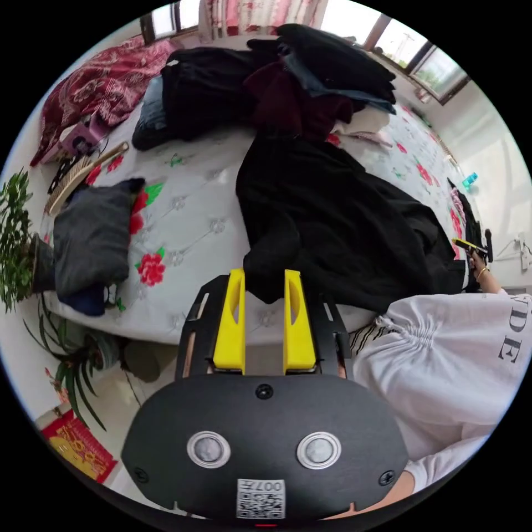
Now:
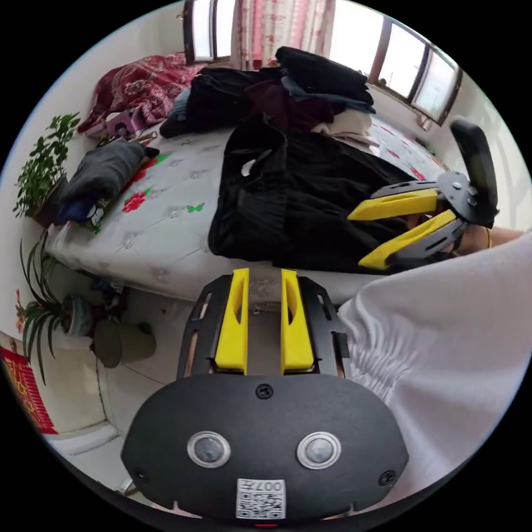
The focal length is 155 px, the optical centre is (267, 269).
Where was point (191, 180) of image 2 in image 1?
[214, 236]
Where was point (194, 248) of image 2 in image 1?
[255, 326]
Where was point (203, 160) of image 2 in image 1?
[214, 198]
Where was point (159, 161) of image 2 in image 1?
[152, 197]
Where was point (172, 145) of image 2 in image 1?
[156, 165]
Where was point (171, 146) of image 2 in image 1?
[156, 167]
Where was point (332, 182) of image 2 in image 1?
[361, 236]
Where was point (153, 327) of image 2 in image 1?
hidden
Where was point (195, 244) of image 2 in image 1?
[255, 322]
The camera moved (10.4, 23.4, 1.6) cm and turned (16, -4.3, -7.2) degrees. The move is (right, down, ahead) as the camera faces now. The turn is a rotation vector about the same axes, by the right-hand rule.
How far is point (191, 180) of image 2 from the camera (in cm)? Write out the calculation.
In image 1: (214, 236)
Lens distortion: too large to triangulate
Depth by eye ≈ 32.8 cm
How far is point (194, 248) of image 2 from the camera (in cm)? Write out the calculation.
In image 1: (255, 326)
Lens distortion: small
Without the rotation = (255, 326) rotated by (-16, 4.3, 7.2) degrees = (255, 380)
Parallax in y = 380 - 248 = 132 px
Pixels from centre = 380 - 269 = 111 px
Depth = (focal length × move down - pixels from centre × move ahead) / parallax = (155 × 23.4 - 111 × 1.6) / 132 = (3627 - 177.6) / 132 = 3449.4 / 132 = 26.1 cm
